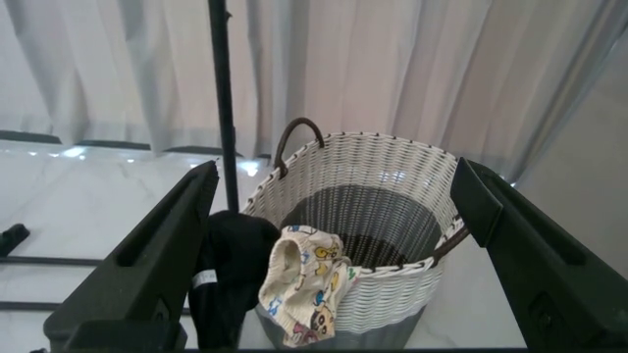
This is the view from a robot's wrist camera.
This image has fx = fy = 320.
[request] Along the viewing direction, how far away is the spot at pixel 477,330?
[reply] 83.4 centimetres.
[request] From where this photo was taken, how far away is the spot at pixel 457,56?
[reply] 117.1 centimetres.
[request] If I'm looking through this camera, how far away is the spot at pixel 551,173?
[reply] 102.1 centimetres.
